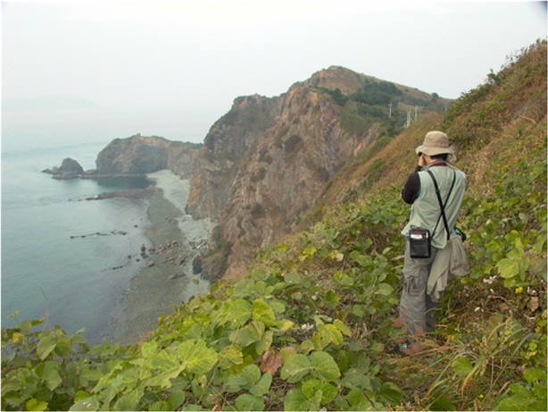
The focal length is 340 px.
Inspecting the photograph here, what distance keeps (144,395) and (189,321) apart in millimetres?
1098

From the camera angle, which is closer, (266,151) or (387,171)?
(387,171)

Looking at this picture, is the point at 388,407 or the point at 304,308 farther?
the point at 304,308

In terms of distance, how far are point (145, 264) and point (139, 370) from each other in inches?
2826

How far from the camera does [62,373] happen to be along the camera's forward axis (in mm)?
3709

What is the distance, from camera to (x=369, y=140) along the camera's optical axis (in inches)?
2088

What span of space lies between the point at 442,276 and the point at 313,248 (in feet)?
6.19

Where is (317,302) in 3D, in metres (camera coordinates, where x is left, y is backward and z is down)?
(-0.50, -3.92, 1.11)

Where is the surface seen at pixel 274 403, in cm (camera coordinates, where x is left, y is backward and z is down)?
(0, -228, 132)

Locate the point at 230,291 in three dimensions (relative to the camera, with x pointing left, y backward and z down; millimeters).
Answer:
(531, -4168, 1051)

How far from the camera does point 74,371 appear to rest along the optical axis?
3.75 meters

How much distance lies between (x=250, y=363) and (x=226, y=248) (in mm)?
64384

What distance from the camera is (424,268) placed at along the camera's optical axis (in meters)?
3.90

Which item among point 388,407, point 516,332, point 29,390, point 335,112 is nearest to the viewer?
point 388,407

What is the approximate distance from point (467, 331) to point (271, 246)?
6.02 m

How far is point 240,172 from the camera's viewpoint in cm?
7431

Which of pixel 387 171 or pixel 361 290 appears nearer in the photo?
pixel 361 290

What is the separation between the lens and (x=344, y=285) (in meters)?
3.88

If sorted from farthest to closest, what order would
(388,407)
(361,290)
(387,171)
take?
(387,171) → (361,290) → (388,407)

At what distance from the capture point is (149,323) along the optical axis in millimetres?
45719

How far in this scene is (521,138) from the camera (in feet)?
31.4

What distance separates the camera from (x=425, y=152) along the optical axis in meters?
3.86

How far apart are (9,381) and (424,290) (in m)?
4.35
